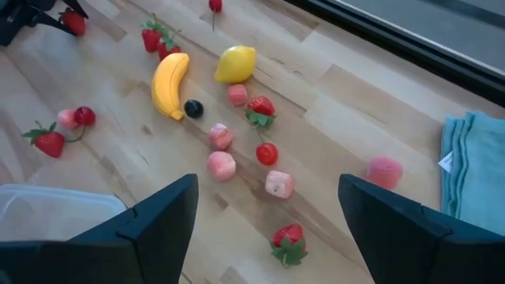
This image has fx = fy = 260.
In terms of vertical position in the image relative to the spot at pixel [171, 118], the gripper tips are further down.
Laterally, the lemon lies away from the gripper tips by 1.1 in to the left.
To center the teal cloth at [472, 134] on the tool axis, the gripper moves 8.3 in to the right and 1.1 in down.
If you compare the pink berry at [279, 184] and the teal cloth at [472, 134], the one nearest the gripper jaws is the pink berry.
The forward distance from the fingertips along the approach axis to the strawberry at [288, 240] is 3.8 in.
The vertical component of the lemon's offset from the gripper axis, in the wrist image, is 1.5 in up.
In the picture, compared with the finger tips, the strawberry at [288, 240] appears lower.
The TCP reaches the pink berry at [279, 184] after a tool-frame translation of 0.7 in to the right, 3.1 in down and 5.3 in forward.
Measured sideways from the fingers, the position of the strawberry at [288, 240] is 0.9 in to the right.
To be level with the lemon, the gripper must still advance 9.2 in.
